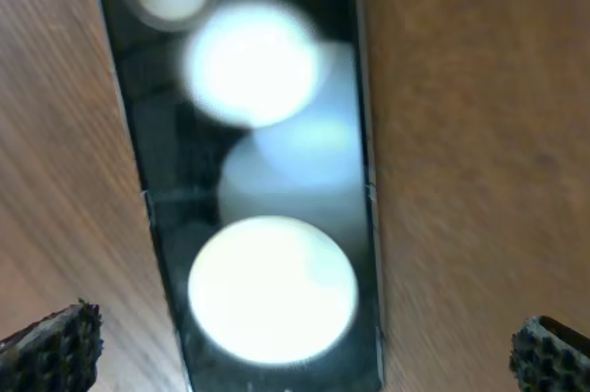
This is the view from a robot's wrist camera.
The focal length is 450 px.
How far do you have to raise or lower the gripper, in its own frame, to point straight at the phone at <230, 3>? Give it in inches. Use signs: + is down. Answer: -2.4
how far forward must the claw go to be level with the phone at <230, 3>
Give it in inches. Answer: 2.5
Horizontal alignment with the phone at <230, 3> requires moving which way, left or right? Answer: left
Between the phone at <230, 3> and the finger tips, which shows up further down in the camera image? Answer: the finger tips
